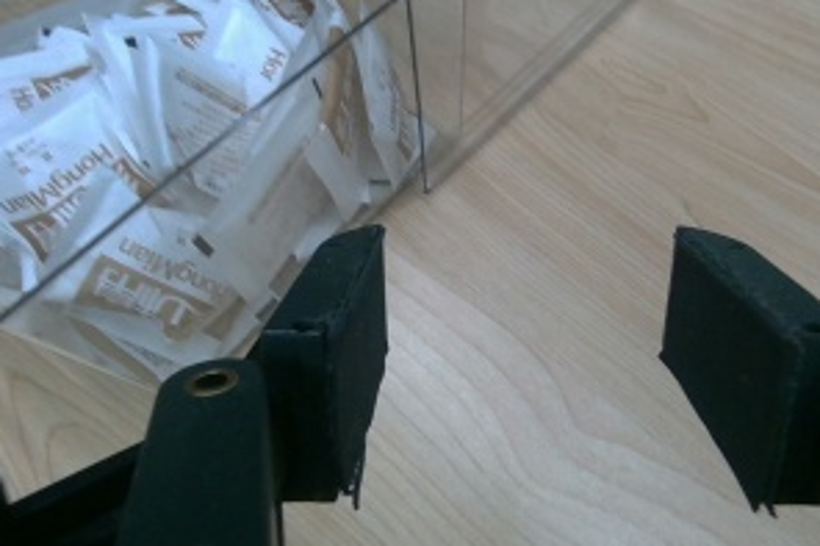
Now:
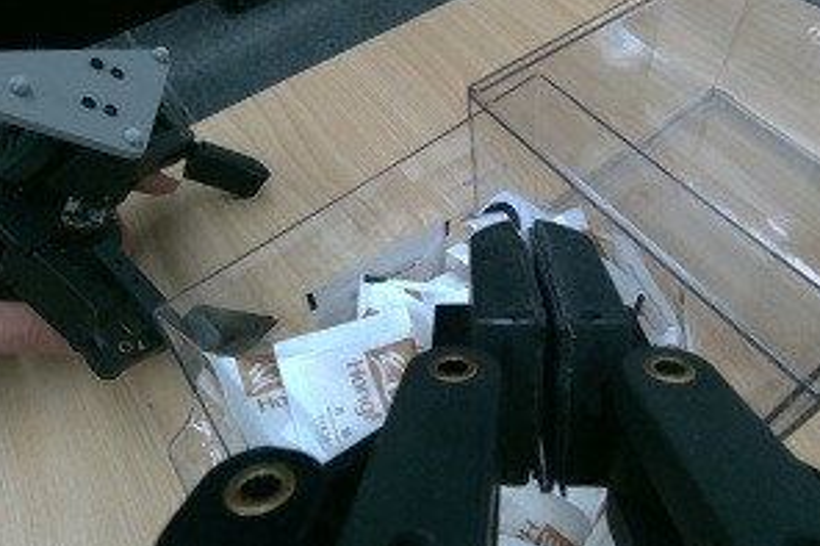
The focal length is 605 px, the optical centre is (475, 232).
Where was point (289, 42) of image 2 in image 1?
out of view
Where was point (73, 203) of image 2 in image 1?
out of view
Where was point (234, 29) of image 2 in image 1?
out of view
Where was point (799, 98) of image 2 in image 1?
out of view
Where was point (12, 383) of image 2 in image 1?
out of view
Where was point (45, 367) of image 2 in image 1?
out of view
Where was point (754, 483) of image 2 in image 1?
on the gripper
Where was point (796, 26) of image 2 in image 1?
out of view
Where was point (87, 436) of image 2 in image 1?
out of view
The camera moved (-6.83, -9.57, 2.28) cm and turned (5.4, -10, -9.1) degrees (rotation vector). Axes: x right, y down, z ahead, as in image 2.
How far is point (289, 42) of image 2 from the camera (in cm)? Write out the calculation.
In image 1: out of view, so can't triangulate
Estimated depth ≈ 128.7 cm
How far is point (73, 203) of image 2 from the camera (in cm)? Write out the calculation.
In image 1: out of view, so can't triangulate
Estimated depth ≈ 23.2 cm
